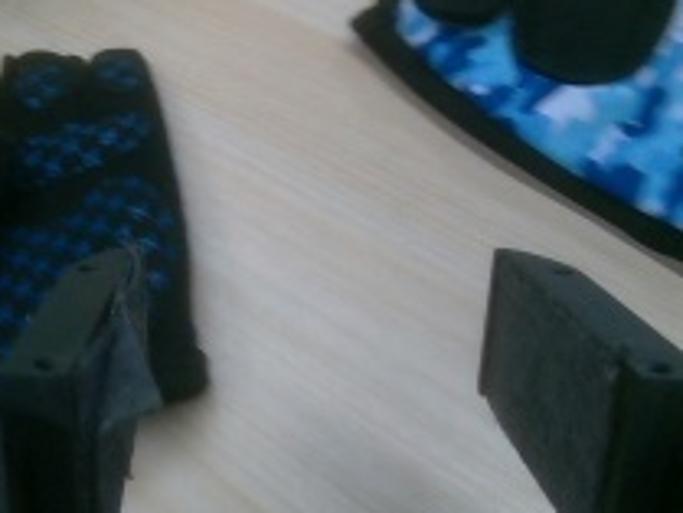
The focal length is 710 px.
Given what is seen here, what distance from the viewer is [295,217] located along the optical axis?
172mm

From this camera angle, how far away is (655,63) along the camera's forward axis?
180 millimetres

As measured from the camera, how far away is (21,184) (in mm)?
165

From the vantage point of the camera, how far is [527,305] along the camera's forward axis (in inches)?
3.69

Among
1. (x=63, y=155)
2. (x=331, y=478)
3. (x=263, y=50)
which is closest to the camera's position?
(x=331, y=478)

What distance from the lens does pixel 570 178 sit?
0.173 metres

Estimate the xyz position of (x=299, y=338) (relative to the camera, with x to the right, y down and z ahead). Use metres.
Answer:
(-0.010, 0.018, 0.156)

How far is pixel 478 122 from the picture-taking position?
7.15 inches

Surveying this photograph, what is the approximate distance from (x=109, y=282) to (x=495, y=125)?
119 millimetres

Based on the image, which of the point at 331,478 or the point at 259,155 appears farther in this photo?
the point at 259,155

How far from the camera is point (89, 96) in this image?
178 millimetres

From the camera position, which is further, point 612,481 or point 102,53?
point 102,53

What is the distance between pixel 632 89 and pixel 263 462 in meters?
0.122

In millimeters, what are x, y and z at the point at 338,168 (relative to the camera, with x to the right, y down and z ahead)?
(-1, -22, 180)

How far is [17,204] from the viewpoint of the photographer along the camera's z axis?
0.162 m

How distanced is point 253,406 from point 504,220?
0.074 m

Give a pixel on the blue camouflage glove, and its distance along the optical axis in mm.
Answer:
(632, 63), 181 mm
